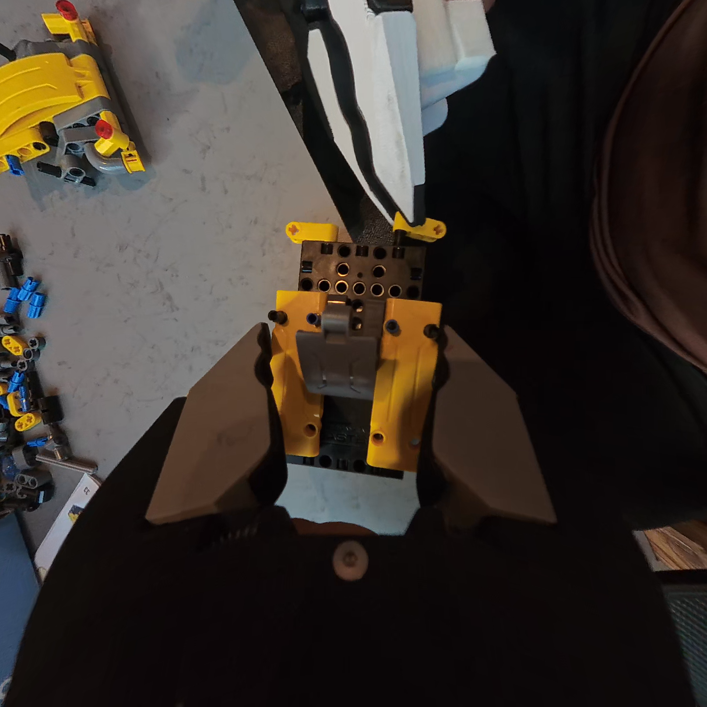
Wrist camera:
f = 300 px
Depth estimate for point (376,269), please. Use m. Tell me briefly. The z-distance from the camera to point (376,269) is 0.134 m.
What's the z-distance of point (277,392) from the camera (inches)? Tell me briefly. The distance from the camera to point (277,392) is 5.2 in.
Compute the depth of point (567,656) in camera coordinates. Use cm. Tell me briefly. The distance from the camera to point (567,656) is 4.0 cm.
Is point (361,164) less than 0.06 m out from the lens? nope
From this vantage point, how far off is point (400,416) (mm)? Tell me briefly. Point (400,416) lies at roughly 125 mm from the camera.
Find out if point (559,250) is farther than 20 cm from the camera yep
